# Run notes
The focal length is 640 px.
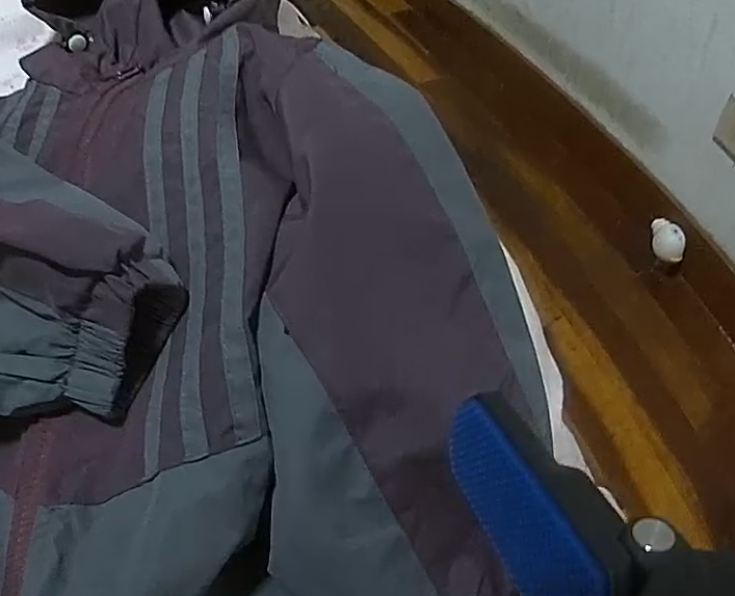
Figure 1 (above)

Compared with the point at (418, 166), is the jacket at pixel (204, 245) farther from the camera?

No

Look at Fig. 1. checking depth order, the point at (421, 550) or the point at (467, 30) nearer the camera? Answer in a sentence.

Checking the point at (421, 550) against the point at (467, 30), the one with less depth is the point at (421, 550).

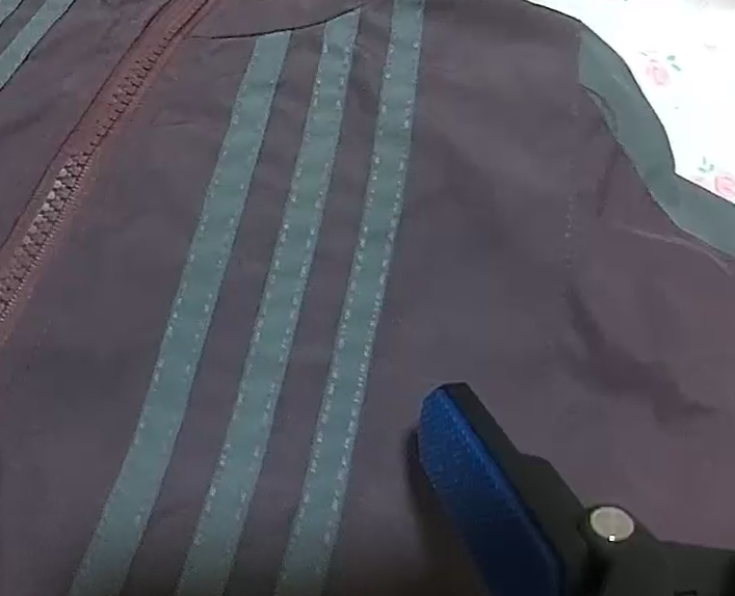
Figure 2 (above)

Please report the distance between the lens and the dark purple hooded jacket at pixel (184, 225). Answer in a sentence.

The dark purple hooded jacket at pixel (184, 225) sits 0.146 metres from the camera.

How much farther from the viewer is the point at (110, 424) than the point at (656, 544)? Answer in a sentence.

The depth gap between the point at (656, 544) and the farther point at (110, 424) is 0.044 metres.

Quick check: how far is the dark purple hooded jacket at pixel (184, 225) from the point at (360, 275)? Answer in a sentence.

The dark purple hooded jacket at pixel (184, 225) and the point at (360, 275) are 0.043 metres apart.

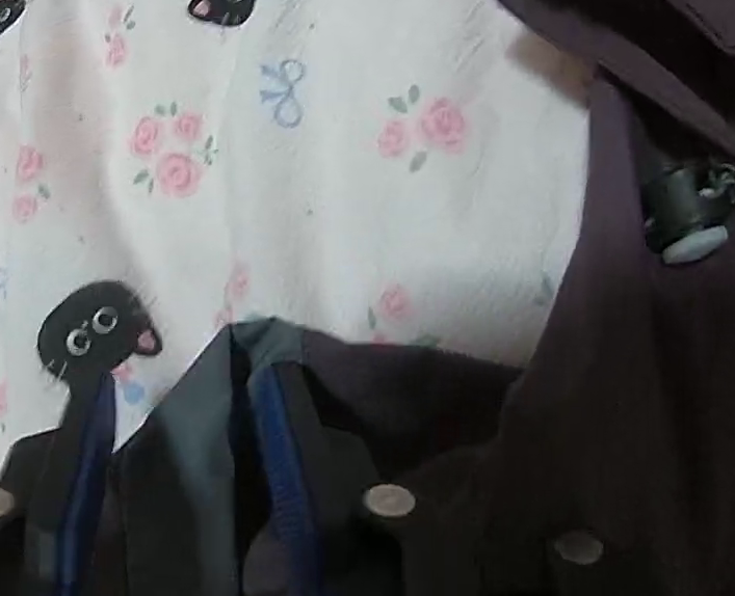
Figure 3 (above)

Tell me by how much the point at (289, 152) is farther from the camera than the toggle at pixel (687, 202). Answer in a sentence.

Depth-wise, the point at (289, 152) exceeds the toggle at pixel (687, 202) by 0.054 metres.

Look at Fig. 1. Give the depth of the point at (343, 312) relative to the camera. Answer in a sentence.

Relative to the camera, the point at (343, 312) sits at a depth of 0.233 metres.

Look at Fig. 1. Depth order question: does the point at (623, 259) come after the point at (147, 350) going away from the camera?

Yes

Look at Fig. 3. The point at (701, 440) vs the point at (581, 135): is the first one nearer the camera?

Yes

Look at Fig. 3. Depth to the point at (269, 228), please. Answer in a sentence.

The distance from the camera to the point at (269, 228) is 0.151 metres.

